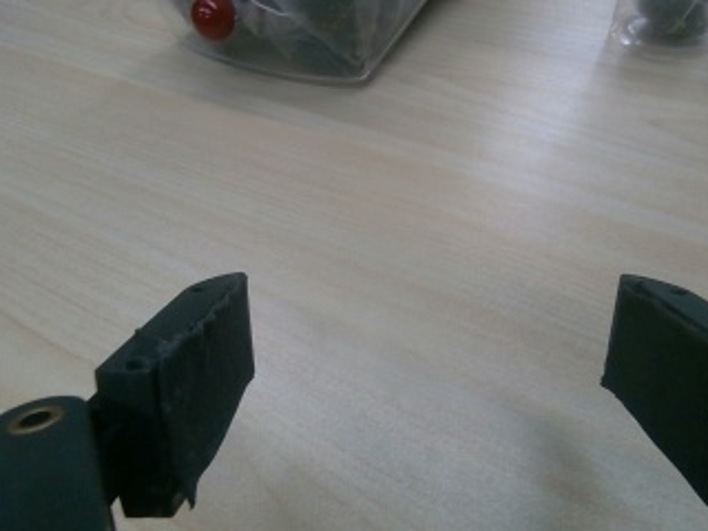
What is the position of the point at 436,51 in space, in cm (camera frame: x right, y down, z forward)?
(4.1, -10.6, 23.5)

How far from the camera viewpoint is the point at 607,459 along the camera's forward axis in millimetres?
110

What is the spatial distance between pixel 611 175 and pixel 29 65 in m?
0.286

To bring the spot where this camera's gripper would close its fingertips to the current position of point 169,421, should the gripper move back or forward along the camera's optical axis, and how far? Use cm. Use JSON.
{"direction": "back", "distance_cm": 4.6}

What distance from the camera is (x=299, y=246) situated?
16.2 centimetres

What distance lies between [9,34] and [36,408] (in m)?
0.310

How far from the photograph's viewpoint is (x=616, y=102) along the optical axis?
198mm

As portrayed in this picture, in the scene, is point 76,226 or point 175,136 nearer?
point 76,226

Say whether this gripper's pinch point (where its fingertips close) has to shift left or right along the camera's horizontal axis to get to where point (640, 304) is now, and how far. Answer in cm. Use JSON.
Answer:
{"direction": "right", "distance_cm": 3.5}

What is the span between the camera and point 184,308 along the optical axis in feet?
0.266

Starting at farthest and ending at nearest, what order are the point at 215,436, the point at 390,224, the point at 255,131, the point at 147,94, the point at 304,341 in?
the point at 147,94
the point at 255,131
the point at 390,224
the point at 304,341
the point at 215,436

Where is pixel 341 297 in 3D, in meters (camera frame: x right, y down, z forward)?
(-0.003, 0.010, 0.147)

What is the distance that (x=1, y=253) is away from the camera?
173 mm

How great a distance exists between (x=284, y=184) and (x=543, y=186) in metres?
0.095

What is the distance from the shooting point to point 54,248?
17.2cm

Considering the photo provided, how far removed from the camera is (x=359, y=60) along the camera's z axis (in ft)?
0.683

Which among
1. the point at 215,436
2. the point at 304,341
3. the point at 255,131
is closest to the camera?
the point at 215,436

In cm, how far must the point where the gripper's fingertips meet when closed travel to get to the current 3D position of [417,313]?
3.1

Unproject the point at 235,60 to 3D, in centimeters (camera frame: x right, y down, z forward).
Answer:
(-5.6, -9.8, 23.3)

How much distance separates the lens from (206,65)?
24.5 cm

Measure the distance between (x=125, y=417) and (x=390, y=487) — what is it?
6.9cm

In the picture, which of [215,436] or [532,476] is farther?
[532,476]

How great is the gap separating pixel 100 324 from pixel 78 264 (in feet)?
0.095

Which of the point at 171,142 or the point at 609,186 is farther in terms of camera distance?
the point at 171,142

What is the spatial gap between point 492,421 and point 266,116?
157mm

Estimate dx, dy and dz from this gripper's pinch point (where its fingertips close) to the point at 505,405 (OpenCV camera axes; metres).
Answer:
(0.023, 0.030, 0.010)

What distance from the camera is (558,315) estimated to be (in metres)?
0.136
